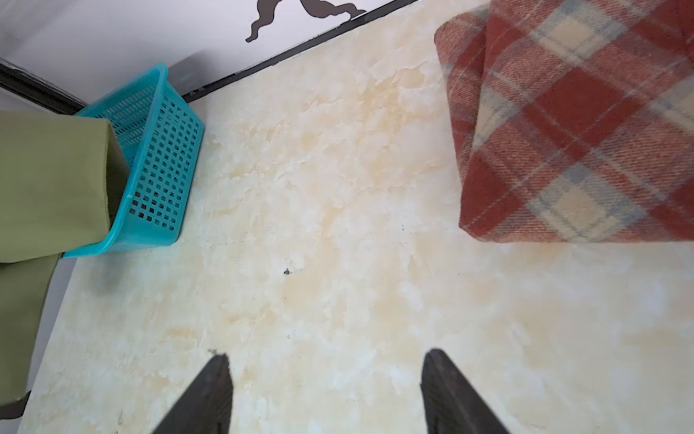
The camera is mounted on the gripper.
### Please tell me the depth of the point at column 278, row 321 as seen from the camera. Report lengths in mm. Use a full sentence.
The distance from the camera to the point at column 278, row 321 is 372 millimeters.

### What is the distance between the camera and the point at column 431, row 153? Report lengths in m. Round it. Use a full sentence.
In camera coordinates, the point at column 431, row 153 has a depth of 0.33 meters.

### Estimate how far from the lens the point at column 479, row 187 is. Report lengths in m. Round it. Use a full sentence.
The camera sees the point at column 479, row 187 at a depth of 0.26 meters.

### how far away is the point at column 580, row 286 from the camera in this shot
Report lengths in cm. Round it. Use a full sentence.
The z-distance from the camera to the point at column 580, row 286 is 25 centimeters.

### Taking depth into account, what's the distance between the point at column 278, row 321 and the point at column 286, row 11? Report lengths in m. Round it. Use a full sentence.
The estimated distance from the point at column 286, row 11 to the point at column 278, row 321 is 0.39 meters.

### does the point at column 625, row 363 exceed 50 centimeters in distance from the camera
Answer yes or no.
no

